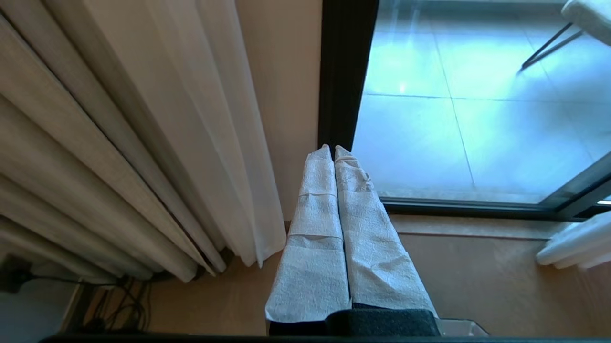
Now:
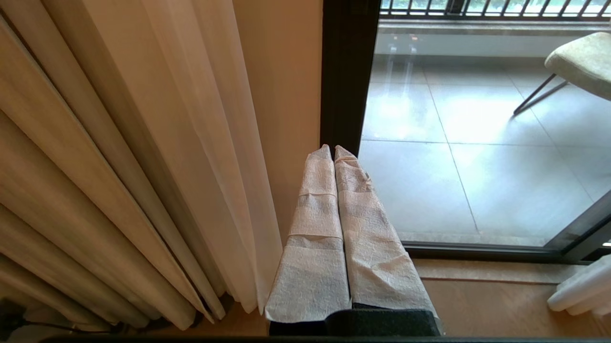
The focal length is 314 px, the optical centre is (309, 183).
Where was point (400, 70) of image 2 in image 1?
[405, 17]
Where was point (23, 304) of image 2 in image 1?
[28, 259]
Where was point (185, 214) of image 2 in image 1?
[181, 174]
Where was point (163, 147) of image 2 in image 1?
[153, 108]
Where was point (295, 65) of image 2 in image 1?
[292, 15]
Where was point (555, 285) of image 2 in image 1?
[545, 240]
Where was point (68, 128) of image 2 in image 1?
[49, 88]
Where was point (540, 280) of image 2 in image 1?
[531, 236]
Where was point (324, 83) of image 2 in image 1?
[324, 35]
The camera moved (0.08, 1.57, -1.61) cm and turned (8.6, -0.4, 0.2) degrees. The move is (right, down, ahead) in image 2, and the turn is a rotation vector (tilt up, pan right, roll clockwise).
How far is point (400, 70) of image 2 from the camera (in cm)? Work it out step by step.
Same point in image 1: (405, 17)
Lens distortion: small
Without the rotation = (405, 17) rotated by (-8.6, 0.4, -0.2) degrees = (401, 73)
Shift in y = 73 - 70 = 3 px, too small to triangulate
Depth ≈ 204.4 cm
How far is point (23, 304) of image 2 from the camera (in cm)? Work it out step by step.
Same point in image 1: (28, 259)
Lens distortion: small
Without the rotation = (28, 259) rotated by (-8.6, 0.4, -0.2) degrees = (18, 312)
Shift in y = 312 - 304 = 8 px, too small to triangulate
Depth ≈ 88.9 cm
